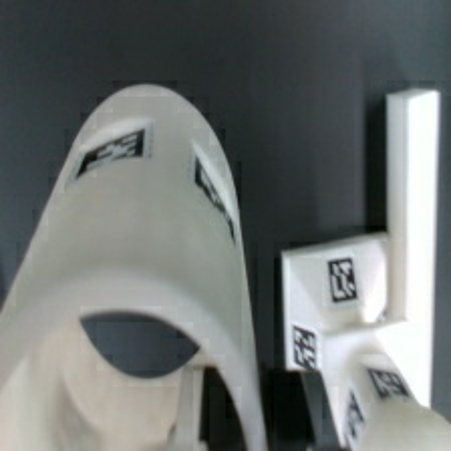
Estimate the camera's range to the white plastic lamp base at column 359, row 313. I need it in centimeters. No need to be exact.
I'd estimate 25 cm.
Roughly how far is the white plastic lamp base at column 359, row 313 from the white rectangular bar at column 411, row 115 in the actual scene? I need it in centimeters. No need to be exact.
Somewhere around 9 cm.
